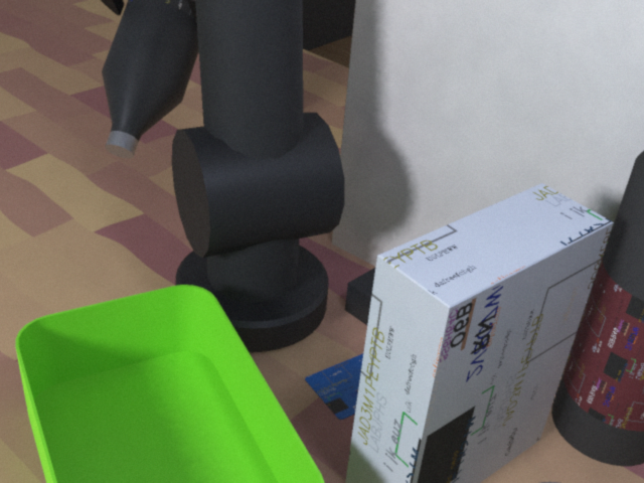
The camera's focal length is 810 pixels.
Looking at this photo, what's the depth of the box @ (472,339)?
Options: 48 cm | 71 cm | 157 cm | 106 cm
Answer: 48 cm
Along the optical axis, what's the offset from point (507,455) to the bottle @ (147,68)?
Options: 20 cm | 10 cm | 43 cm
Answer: 20 cm
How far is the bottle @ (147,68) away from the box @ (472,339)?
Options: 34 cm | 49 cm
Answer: 49 cm
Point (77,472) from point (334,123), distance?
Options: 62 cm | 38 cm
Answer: 62 cm
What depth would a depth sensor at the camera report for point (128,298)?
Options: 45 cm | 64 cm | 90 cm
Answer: 64 cm
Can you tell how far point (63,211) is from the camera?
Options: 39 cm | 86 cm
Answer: 86 cm
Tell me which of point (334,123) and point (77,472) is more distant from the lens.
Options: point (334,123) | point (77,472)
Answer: point (334,123)
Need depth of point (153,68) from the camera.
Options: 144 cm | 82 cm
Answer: 82 cm
